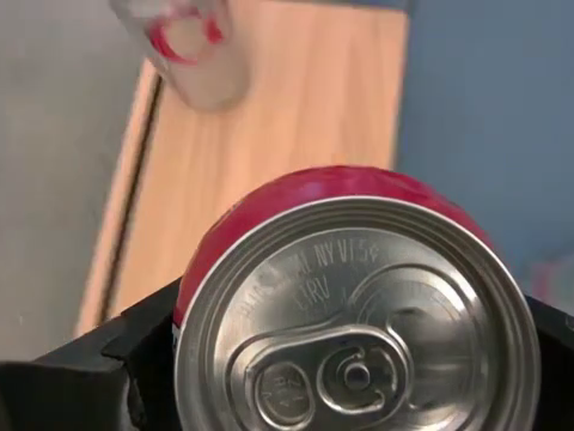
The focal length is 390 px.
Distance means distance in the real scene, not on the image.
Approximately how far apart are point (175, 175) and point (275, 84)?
117 millimetres

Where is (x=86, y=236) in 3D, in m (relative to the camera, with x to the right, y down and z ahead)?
(-0.654, 0.068, 1.274)

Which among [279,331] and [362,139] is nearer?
[279,331]

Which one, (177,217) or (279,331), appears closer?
(279,331)

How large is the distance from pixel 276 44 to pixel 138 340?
0.33m

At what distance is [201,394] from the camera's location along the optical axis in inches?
2.71

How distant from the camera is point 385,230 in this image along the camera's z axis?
0.241 ft

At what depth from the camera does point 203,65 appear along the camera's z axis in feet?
0.91

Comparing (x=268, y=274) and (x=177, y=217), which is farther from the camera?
(x=177, y=217)

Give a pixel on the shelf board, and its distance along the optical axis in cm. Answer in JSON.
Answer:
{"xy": [293, 108], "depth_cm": 33.1}

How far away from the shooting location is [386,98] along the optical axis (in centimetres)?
32.1

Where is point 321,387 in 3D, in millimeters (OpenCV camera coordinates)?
(6, 31, 69)

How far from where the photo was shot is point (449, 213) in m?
0.07

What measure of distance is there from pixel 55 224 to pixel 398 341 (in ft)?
4.80

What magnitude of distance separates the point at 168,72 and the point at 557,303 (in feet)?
1.18

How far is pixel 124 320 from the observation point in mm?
74

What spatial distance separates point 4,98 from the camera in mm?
1474

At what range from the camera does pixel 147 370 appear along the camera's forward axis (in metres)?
0.07
